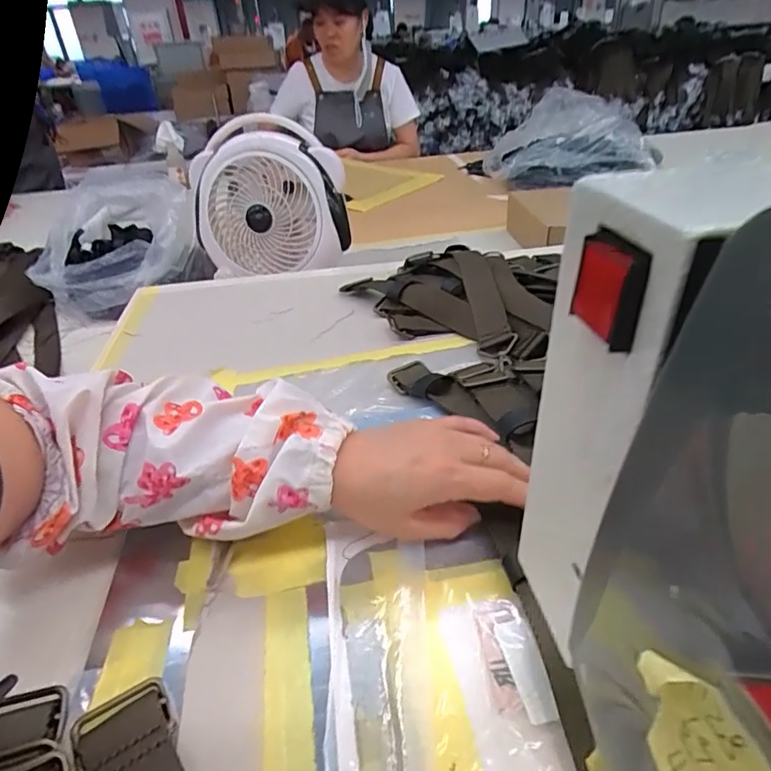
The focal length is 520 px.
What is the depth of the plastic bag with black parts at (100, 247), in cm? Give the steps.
Edges: (28, 268), (186, 268)
Physical span: about 27.8 cm
Span in the image = 186 - 28 = 158 px
Distance from the camera = focal length * physical span / span in the image = 520 * 27.8 / 158 = 91.5 cm
